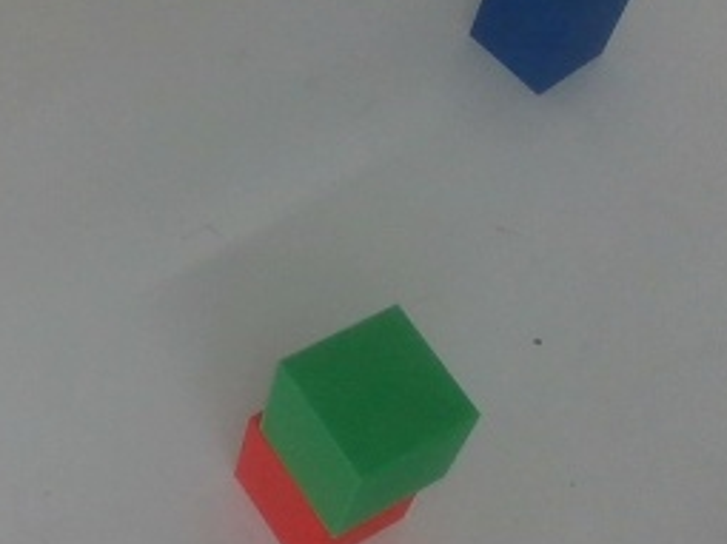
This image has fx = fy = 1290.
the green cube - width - 7 centimetres
